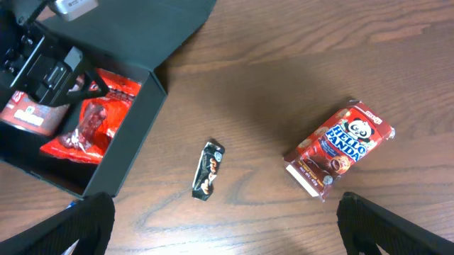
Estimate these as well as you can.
Align with the dark wrapper at (213, 151): left or right?

Left

How far past the fingertips, in the pointing direction, is the dark wrapper at (213, 151)? Report lengths in cm.

22.3 cm

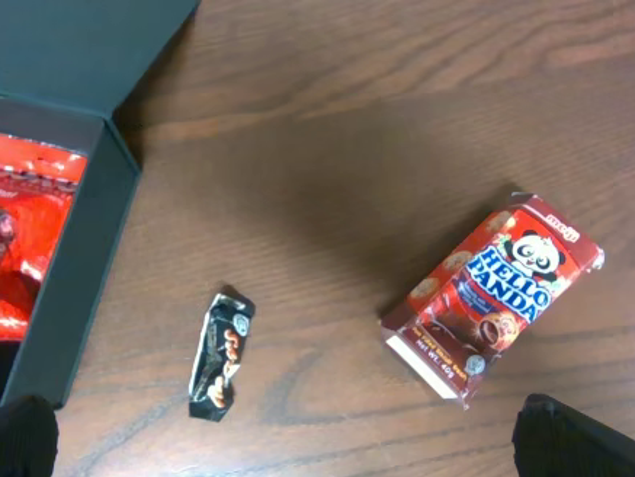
Align with the dark wrapper at (227, 319): left or right?

Left

How far past the fingertips, in the pointing direction, is the dark wrapper at (227, 319)? Report lengths in cm.

20.0 cm

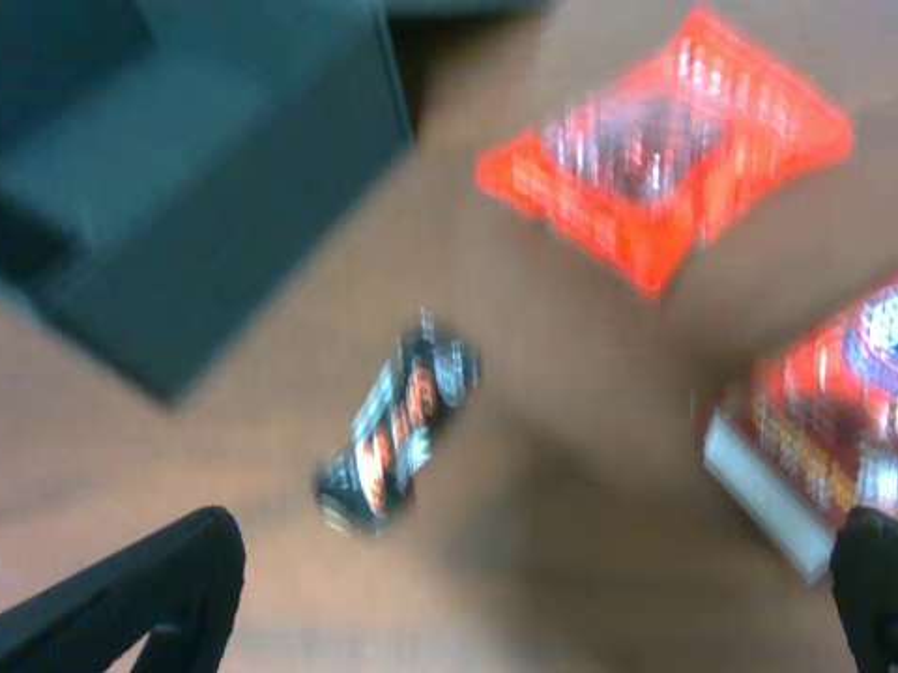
Align with the dark wrapper at (425, 382): left or right?

Left

How far past the fingertips, in the pointing direction, is the dark wrapper at (425, 382)? Report lengths in cm.

13.1 cm

